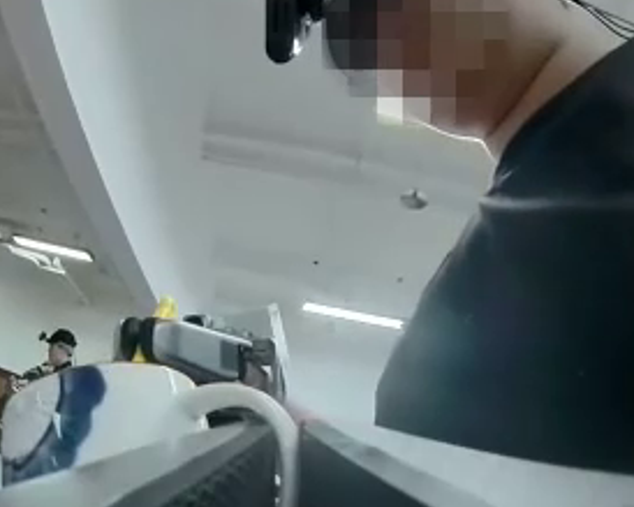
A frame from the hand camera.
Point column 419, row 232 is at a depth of 3480 mm.
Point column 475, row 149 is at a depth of 2644 mm.
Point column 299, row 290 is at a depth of 4652 mm.
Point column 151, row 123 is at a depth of 1866 mm.
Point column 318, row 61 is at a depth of 2254 mm.
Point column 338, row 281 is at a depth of 4404 mm.
